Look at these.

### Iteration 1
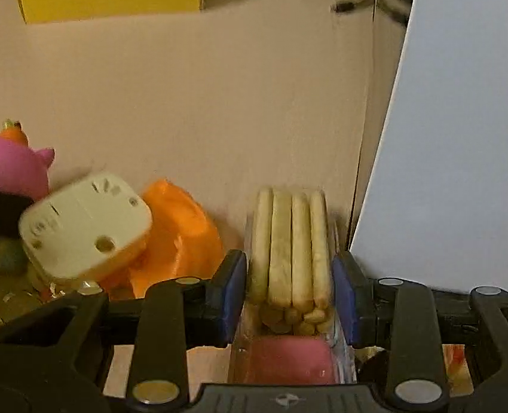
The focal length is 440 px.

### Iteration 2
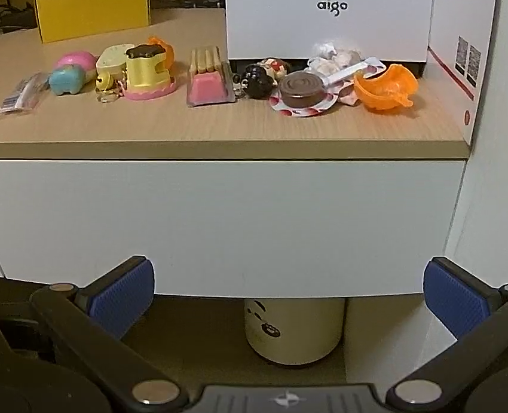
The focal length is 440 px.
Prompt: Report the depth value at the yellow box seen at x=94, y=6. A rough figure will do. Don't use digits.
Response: sixty-five centimetres

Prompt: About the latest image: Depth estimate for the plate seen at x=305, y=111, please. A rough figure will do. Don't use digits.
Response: thirty-six centimetres

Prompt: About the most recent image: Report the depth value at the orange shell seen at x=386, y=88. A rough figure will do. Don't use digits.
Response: thirty-six centimetres

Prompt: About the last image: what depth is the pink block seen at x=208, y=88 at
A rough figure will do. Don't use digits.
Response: thirty-eight centimetres

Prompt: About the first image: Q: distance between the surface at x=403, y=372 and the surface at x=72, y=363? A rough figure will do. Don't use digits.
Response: five centimetres

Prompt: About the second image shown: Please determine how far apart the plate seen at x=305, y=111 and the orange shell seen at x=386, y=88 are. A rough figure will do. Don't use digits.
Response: eight centimetres

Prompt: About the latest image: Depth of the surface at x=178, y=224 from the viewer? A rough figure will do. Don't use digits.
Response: thirty-eight centimetres

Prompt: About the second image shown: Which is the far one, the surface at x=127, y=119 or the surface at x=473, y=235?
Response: the surface at x=127, y=119

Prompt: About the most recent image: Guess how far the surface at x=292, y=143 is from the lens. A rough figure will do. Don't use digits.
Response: thirty-three centimetres

